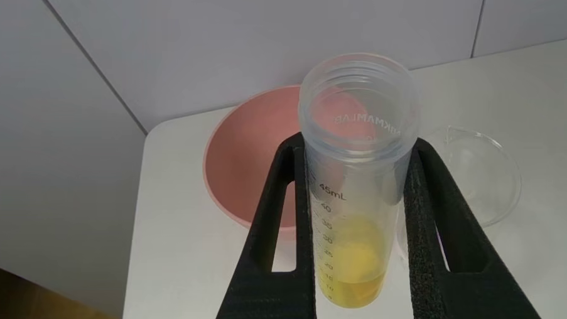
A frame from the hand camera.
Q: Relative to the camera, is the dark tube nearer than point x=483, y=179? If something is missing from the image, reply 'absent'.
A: absent
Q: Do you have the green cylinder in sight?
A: no
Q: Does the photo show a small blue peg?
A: no
